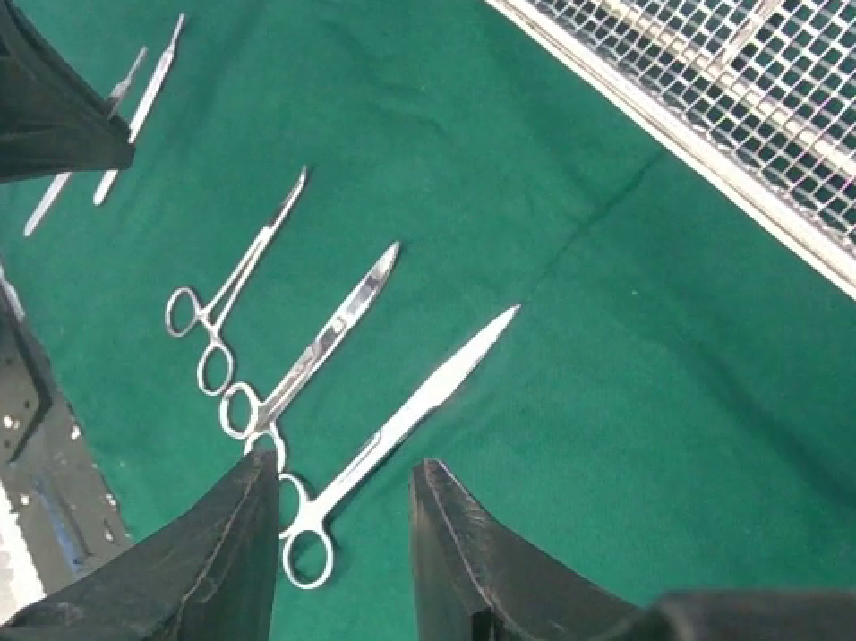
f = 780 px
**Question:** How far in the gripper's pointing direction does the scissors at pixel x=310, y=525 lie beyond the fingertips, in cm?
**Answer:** About 9.1 centimeters

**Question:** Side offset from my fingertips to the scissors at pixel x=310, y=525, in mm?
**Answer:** 17 millimeters to the left

